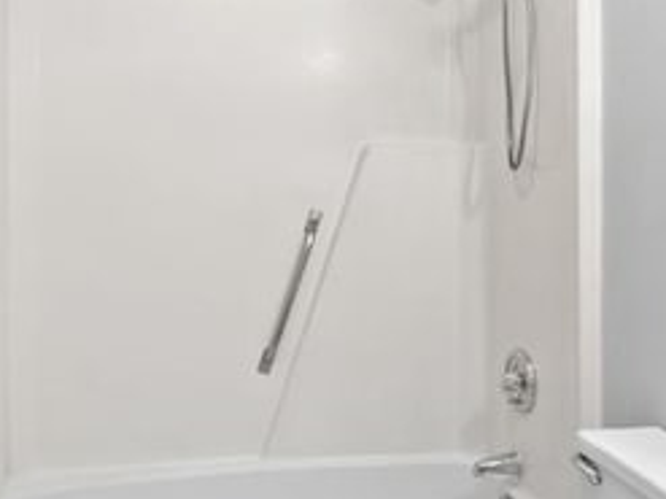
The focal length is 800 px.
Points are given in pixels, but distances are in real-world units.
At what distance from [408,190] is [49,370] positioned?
1245 millimetres

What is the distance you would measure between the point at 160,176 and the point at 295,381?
2.53 ft

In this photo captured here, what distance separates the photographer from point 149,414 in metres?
2.47

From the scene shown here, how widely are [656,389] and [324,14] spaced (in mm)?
1495

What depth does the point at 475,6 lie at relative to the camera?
256 cm

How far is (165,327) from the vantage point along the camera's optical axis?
248 centimetres

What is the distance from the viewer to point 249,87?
2.50 meters

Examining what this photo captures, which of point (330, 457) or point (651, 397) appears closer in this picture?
point (651, 397)

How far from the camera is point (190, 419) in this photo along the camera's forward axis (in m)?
2.50

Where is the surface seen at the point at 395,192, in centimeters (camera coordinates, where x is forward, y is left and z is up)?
(260, -20, 19)

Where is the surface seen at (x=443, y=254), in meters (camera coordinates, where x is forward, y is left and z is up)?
(2.64, -0.36, -0.01)

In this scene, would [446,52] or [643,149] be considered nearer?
[643,149]

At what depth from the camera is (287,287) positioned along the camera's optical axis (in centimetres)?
256

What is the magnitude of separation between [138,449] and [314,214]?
90 cm

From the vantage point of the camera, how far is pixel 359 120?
8.49 ft

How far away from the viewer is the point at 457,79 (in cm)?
266

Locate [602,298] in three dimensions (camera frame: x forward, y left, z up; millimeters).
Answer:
(1927, -631, -111)

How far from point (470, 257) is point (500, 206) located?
0.24m

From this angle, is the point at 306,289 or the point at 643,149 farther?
the point at 306,289

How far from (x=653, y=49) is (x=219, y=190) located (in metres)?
1.32

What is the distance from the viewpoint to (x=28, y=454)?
2.38m
